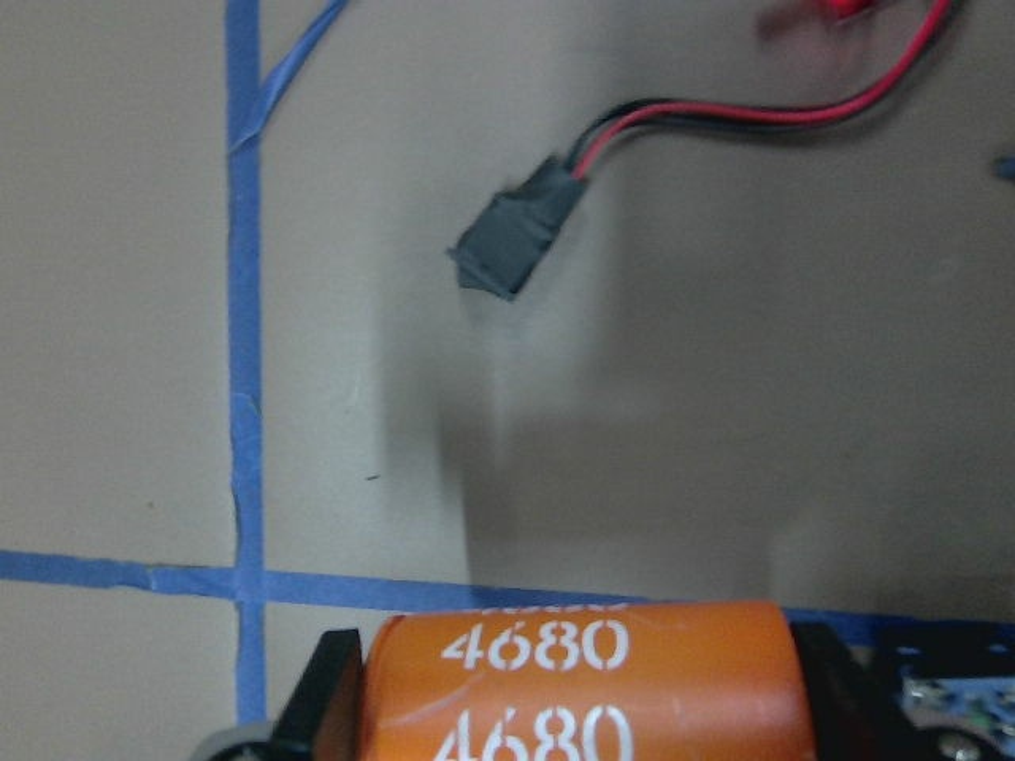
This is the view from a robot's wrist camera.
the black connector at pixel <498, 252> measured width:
1.8 cm.
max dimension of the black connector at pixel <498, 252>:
3.9 cm.
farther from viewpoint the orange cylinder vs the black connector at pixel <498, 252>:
The black connector.
